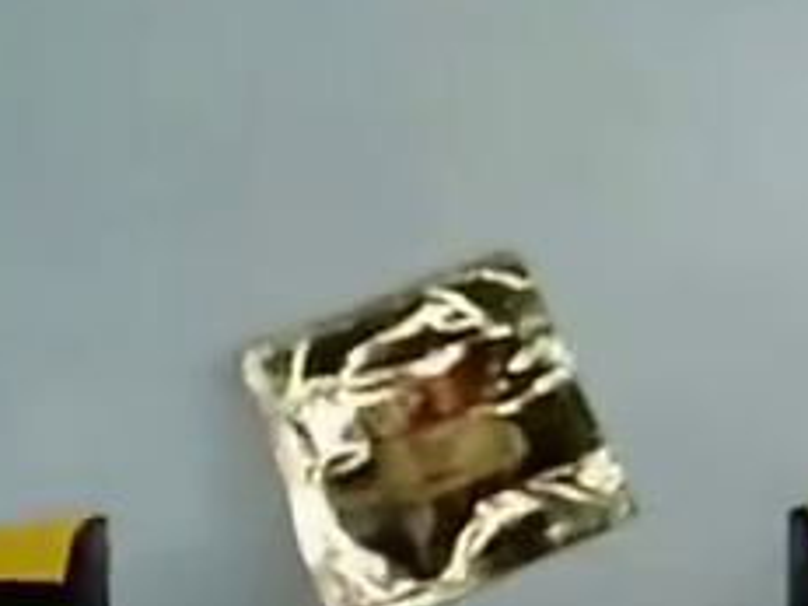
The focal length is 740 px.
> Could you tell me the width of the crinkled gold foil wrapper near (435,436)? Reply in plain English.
Approximately 6.1 cm.
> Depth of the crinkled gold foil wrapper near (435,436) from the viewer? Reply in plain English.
It's 14.0 cm away.
